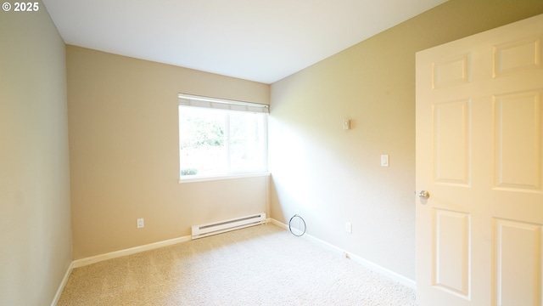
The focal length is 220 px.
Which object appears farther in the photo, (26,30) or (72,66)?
(72,66)

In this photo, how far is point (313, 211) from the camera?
120 inches

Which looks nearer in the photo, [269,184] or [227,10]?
[227,10]

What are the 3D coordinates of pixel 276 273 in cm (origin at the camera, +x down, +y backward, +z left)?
(126, -228, -5)

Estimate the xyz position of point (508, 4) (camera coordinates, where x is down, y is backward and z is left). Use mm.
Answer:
(-1012, -1489, -1621)

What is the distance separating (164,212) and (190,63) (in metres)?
2.04

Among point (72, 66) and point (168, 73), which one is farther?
point (168, 73)

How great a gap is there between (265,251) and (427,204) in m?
1.88

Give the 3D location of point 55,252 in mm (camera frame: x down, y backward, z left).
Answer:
(877, -1916, 1899)

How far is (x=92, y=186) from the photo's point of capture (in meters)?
2.51

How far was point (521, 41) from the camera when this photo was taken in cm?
131

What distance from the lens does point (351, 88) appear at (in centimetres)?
249

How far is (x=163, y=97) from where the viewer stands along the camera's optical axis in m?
2.92

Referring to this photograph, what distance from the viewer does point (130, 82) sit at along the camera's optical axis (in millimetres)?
2701

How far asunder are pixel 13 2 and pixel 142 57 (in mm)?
1437

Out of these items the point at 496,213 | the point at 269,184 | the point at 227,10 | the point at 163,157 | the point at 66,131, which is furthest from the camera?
the point at 269,184

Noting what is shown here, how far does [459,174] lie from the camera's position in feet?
5.11

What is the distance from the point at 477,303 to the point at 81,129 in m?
3.89

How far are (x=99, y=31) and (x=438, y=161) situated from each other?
3223 mm

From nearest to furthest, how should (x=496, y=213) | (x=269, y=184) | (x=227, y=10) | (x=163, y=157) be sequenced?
(x=496, y=213) → (x=227, y=10) → (x=163, y=157) → (x=269, y=184)

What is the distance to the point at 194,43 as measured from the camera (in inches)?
93.7

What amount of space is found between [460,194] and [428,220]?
0.31 m

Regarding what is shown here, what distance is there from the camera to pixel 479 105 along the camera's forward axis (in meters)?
1.46
